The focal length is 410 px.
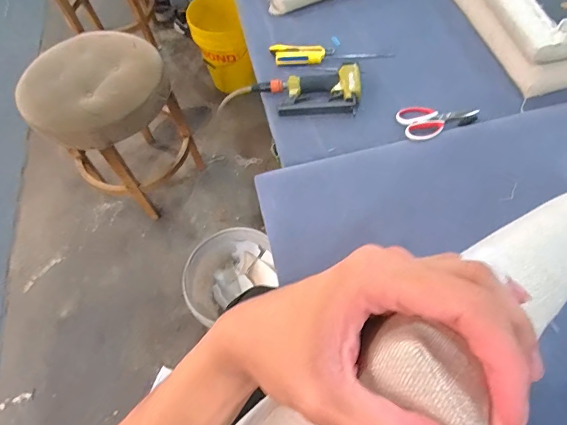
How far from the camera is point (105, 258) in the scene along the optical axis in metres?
1.719

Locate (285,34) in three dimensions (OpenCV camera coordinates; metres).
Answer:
(0.006, -0.470, 1.092)

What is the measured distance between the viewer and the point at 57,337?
1614mm

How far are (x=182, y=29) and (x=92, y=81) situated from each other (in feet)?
3.577

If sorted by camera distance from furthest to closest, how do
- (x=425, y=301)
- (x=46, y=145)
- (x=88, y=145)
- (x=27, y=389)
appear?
(x=46, y=145) → (x=27, y=389) → (x=88, y=145) → (x=425, y=301)

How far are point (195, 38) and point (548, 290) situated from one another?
6.188ft

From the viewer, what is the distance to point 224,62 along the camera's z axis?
188.0cm

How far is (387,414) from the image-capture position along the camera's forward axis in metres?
0.157

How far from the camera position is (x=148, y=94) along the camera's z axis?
1335 mm

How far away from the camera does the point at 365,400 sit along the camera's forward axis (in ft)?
0.534

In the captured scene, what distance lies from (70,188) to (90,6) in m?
1.042

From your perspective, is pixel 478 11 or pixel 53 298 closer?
pixel 478 11

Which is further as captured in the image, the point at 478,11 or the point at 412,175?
the point at 478,11

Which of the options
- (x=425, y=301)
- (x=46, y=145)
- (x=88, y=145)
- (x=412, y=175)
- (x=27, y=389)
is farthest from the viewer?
(x=46, y=145)

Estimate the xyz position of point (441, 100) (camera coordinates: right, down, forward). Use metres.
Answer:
(0.374, -0.264, 0.946)

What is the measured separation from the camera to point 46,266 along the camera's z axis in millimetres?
1702

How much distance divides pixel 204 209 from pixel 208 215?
3.1 centimetres

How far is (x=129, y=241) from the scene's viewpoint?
174.6 cm

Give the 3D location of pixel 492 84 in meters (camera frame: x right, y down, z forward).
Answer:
(0.501, -0.305, 0.950)

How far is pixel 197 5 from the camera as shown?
5.882ft

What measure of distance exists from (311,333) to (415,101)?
883 mm

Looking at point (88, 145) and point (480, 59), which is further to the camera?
point (88, 145)

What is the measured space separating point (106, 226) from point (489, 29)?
60.94 inches
